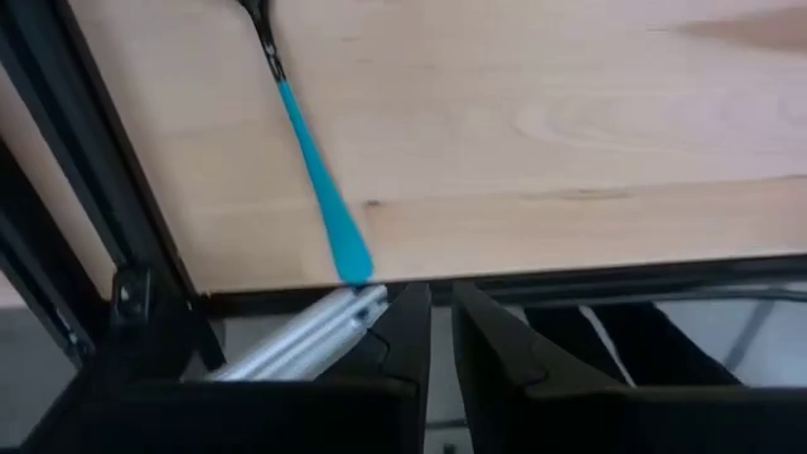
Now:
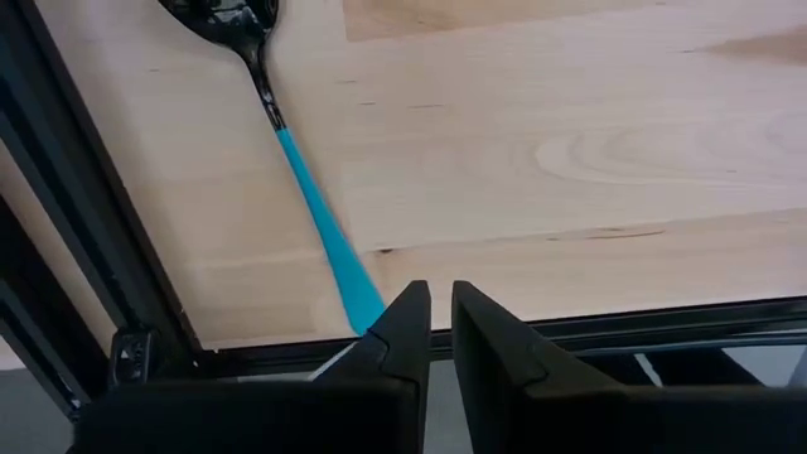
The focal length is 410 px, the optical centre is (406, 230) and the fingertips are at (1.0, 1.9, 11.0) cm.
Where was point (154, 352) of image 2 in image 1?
[153, 290]
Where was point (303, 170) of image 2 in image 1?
[300, 123]
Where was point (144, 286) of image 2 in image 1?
[144, 228]
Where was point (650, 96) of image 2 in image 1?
[620, 69]
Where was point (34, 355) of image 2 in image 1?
[31, 287]
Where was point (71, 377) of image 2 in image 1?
[69, 312]
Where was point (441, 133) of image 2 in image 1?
[431, 93]
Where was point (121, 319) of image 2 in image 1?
[122, 258]
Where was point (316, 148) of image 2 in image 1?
[313, 102]
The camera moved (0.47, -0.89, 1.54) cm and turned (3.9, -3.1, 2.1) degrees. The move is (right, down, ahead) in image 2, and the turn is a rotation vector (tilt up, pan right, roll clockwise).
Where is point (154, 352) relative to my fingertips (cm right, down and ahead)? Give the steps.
Same point in image 1: (153, 290)
Lens distortion: small
Without the rotation = (153, 290) rotated by (-3.9, 3.1, -2.1) degrees = (182, 325)
Parallax in x = 182 - 154 = 28 px
Pixels from centre = 182 - 406 = -224 px
Depth = (focal length * move right - pixels from centre * move ahead) / parallax = (410 * 0.47 - (-224) * 1.54) / 28 = (192.7 - (-344.96)) / 28 = 537.66 / 28 = 19.2 cm
Right of the camera: about -12.0 cm
Down from the camera: about 5.8 cm
Offset = (right, down, depth) - fingertips = (-12.0, 5.8, 19.2) - (1.0, 1.9, 11.0) = (-13.0, 3.9, 8.2) cm
Is that point where the fingertips would close? no
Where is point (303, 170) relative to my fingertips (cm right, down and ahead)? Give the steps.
Same point in image 1: (300, 123)
Lens distortion: small
Without the rotation = (300, 123) rotated by (-3.9, 3.1, -2.1) degrees = (322, 157)
Parallax in x = 322 - 303 = 19 px
Pixels from centre = 322 - 406 = -84 px
Depth = (focal length * move right - pixels from centre * move ahead) / parallax = (410 * 0.47 - (-84) * 1.54) / 19 = (192.7 - (-129.36)) / 19 = 322.06 / 19 = 17.0 cm
Right of the camera = (x - centre x) * depth / focal length = (303 - 406) * 17.0 / 410 = -4.3 cm
Down from the camera = (y - centre y) * depth / focal length = (170 - 230) * 17.0 / 410 = -2.5 cm
Offset = (right, down, depth) - fingertips = (-4.3, -2.5, 17.0) - (1.0, 1.9, 11.0) = (-5.3, -4.4, 6.0) cm
Is that point where the fingertips would close? no
